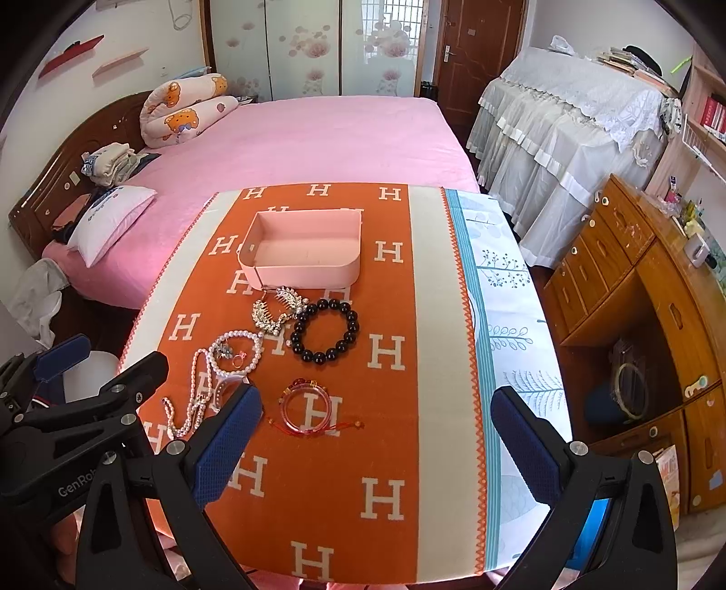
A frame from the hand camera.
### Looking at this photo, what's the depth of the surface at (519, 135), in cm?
119.1

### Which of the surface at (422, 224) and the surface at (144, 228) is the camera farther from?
surface at (144, 228)

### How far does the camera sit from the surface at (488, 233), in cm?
47.4

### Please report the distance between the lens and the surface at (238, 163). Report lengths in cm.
91.2

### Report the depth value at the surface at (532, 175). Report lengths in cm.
121.8

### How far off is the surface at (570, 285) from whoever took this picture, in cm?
106.8

